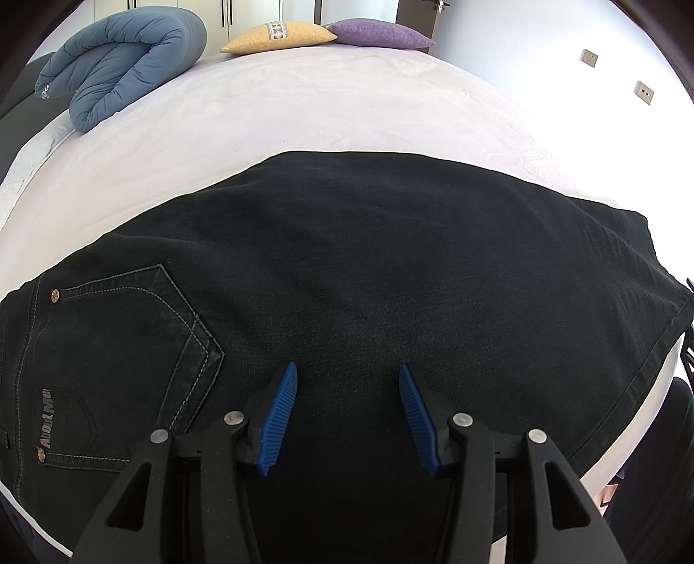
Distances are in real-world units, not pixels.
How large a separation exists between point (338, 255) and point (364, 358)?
0.182 feet

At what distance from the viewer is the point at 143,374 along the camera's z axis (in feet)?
0.342

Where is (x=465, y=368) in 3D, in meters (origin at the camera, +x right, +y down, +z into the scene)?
(0.055, 0.034, 0.115)

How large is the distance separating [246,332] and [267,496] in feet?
0.253

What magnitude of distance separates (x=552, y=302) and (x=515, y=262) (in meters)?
0.037

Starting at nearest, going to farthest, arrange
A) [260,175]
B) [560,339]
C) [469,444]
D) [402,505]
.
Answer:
[469,444]
[402,505]
[560,339]
[260,175]

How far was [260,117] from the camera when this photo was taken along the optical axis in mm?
253

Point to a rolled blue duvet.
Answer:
[126, 60]

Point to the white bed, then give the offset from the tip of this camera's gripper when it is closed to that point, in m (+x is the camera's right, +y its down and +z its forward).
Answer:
(303, 108), offset (-0.056, -0.267, 0.135)

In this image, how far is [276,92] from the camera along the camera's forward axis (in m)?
0.299

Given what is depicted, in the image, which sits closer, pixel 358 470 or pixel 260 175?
pixel 358 470

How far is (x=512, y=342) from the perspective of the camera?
0.121m

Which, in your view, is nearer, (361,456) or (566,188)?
(361,456)

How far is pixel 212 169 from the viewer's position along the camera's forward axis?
20.2 cm

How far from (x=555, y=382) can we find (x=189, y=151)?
0.372 meters

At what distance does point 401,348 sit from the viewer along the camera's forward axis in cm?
11.8

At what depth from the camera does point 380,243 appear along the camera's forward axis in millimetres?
144

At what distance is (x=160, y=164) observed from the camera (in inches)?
8.27

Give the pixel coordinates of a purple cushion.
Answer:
(382, 34)

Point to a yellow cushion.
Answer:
(282, 37)

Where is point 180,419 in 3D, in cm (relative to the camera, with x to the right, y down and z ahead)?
(-7.9, 5.8, 9.7)
